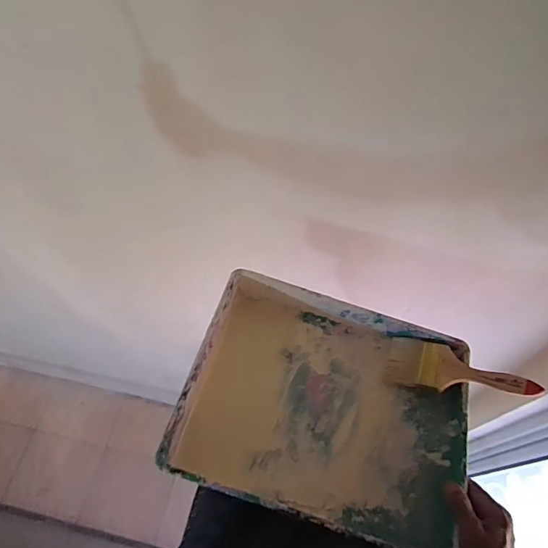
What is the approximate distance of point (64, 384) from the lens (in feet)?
7.12

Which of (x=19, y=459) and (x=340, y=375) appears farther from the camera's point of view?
(x=19, y=459)

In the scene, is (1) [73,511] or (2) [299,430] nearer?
(2) [299,430]

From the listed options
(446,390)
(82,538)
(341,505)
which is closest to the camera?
(341,505)

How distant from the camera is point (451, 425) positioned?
564mm

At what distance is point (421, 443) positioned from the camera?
56.0 centimetres

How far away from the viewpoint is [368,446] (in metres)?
0.56

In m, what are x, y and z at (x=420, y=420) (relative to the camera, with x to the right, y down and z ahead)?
(0.194, 0.192, 0.572)

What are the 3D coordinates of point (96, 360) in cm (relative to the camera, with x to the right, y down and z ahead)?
(-88.6, 43.0, 214.6)

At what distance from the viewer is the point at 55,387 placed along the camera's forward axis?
215.5cm

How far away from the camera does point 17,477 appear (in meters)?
1.98

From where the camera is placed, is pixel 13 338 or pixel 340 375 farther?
pixel 13 338

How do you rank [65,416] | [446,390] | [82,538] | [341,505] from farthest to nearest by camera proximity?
[65,416] → [82,538] → [446,390] → [341,505]

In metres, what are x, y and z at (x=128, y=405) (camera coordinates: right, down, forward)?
(-0.729, 0.658, 2.171)

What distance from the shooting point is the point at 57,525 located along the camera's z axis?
1966 mm

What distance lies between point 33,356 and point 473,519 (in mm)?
2173

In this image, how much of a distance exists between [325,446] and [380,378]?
120 mm

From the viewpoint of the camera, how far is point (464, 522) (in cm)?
46.6

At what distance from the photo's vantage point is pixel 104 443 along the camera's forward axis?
6.947 ft

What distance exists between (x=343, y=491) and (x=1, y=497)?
6.671 feet

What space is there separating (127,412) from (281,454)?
183.8 centimetres

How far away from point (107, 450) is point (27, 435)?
0.38 metres

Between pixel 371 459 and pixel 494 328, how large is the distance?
1.465ft
